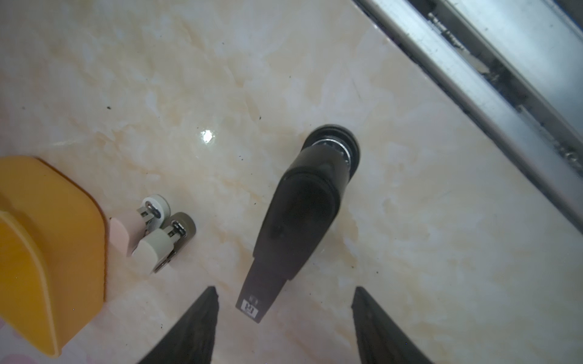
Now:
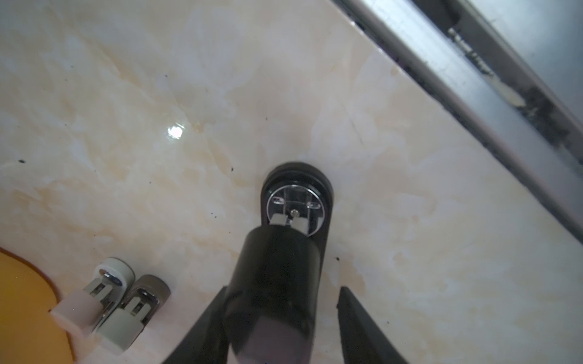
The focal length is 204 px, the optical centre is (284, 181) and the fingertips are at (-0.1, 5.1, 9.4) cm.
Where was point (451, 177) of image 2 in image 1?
[429, 129]
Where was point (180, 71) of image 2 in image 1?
[233, 39]
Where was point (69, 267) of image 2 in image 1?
[121, 202]
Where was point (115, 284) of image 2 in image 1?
[155, 216]
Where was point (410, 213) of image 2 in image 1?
[397, 161]
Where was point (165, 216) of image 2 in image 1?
[203, 157]
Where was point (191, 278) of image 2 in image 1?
[215, 217]
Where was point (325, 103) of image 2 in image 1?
[333, 65]
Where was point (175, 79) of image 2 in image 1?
[229, 45]
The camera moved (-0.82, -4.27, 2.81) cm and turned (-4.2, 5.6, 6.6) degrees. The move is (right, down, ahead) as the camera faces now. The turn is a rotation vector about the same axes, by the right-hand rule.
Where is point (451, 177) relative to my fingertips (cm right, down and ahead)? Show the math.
Same point in image 1: (429, 129)
Lens distortion: small
Without the rotation = (429, 129) rotated by (4.2, -5.6, -6.6) degrees = (397, 102)
Shift in y = 102 − 177 = -75 px
Pixels from centre = 102 − 181 = -79 px
Depth = (focal length × move down − pixels from centre × move ahead) / shift = (204 × (-4.27) − (-79) × 2.81) / (-75) = (-871.08 − (-221.99)) / (-75) = -649.09 / (-75) = 8.7 cm
Right of the camera = (x − centre x) × depth / focal length = (451 − 284) × 8.7 / 204 = 7.1 cm
Down from the camera = (y − centre y) × depth / focal length = (177 − 181) × 8.7 / 204 = -0.2 cm
Offset = (right, down, depth) − fingertips = (7.1, -0.2, 8.7) − (-0.1, 5.1, 9.4) = (7.2, -5.3, -0.7) cm
Is that point where the fingertips would close? no
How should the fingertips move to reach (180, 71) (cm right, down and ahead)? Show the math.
Same point in image 1: (233, 39)
Lens distortion: small, but non-square pixels can throw off triangulation
Estimated depth ≈ 9.3 cm
Right of the camera ≈ -4.7 cm
Down from the camera ≈ -4.7 cm
Offset = (right, down, depth) − fingertips = (-4.7, -4.7, 9.3) − (-0.1, 5.1, 9.4) = (-4.6, -9.8, -0.1) cm
Is that point where the fingertips would close? no
